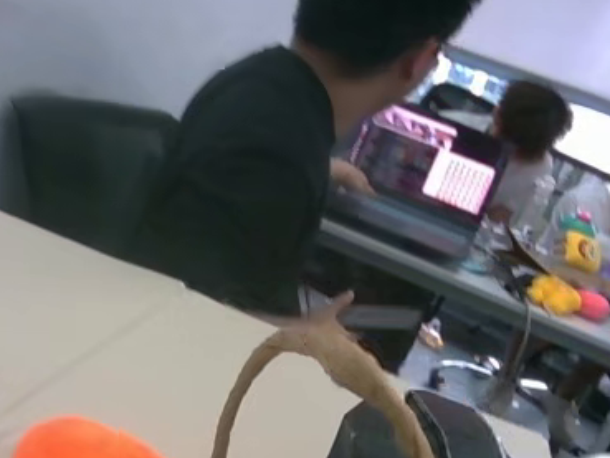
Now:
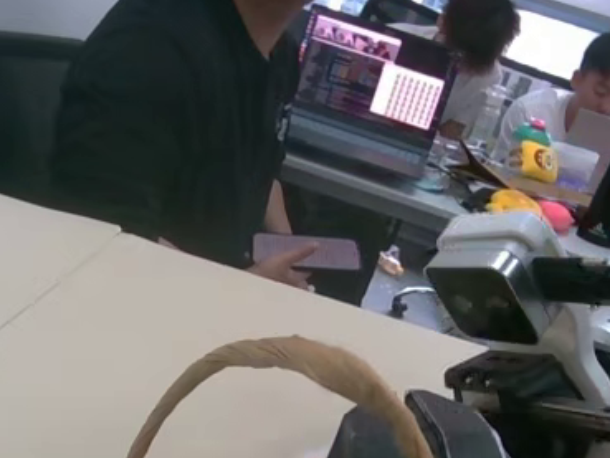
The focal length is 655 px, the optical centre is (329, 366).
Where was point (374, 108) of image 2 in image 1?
[426, 189]
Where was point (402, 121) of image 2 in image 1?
[452, 204]
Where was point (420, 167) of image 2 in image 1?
[466, 249]
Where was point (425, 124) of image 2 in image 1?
[474, 209]
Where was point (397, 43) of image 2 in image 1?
[453, 132]
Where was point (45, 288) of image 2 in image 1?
[115, 333]
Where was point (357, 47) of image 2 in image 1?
[415, 133]
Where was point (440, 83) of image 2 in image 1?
[491, 171]
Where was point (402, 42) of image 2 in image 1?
[457, 131]
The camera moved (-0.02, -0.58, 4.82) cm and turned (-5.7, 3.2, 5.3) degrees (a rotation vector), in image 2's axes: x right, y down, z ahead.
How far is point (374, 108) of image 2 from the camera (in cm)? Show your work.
Match in image 1: (426, 189)
Lens distortion: small
With the camera's turn undone = (426, 189) rotated by (5.7, -3.2, -5.3) degrees = (371, 111)
Disparity in x = 371 - 374 = -3 px, too small to triangulate
Depth ≈ 141.4 cm
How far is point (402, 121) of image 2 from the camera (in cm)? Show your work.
Match in image 1: (452, 204)
Lens distortion: small
With the camera's turn undone = (452, 204) rotated by (5.7, -3.2, -5.3) degrees = (399, 125)
Disparity in y = 125 - 121 = 4 px, too small to triangulate
Depth ≈ 141.1 cm
